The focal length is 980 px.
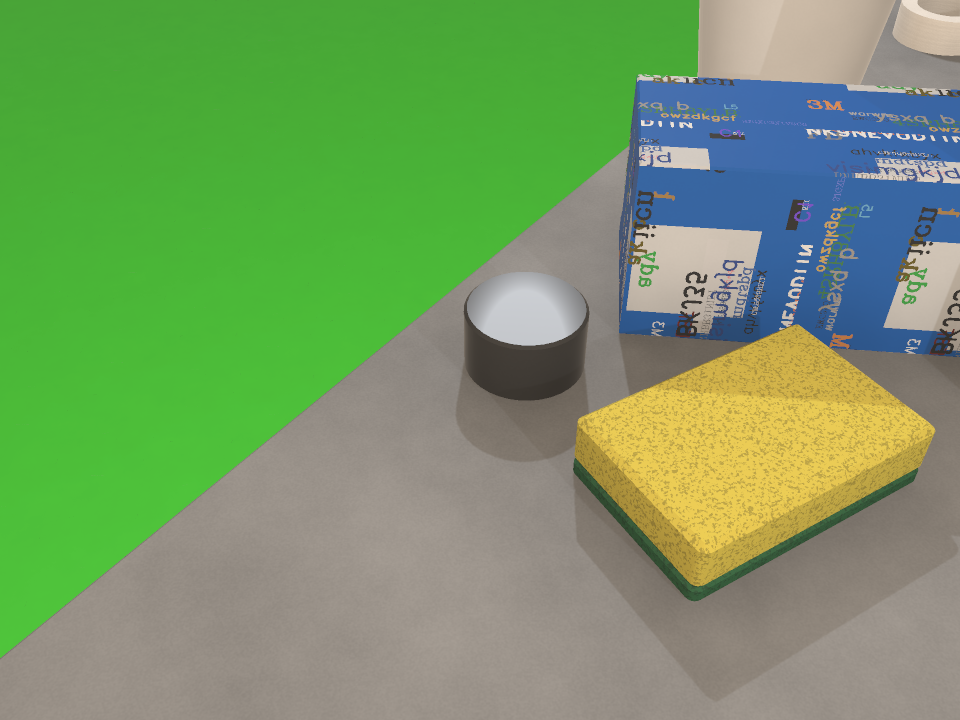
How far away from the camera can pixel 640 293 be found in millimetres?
350

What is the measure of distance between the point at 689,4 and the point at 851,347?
2.941m

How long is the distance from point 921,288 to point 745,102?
8.9 cm

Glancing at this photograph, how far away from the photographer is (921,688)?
0.255 metres

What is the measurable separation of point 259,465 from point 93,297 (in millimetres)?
1738

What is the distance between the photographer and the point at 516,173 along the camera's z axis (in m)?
2.262

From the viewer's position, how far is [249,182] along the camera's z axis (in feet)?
7.315

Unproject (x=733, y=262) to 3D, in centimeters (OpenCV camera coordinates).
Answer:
(8.7, -3.4, 33.7)

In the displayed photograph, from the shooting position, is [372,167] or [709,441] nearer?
[709,441]

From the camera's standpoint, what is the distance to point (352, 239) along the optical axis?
6.748 ft

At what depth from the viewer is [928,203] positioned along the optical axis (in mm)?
314

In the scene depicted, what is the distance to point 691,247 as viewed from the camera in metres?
0.335

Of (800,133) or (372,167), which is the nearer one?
(800,133)

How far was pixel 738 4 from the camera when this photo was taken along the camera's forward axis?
0.392m

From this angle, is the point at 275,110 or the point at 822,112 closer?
the point at 822,112

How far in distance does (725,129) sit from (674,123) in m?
0.017

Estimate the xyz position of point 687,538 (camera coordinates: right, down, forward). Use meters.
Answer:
(0.056, 0.048, 0.263)
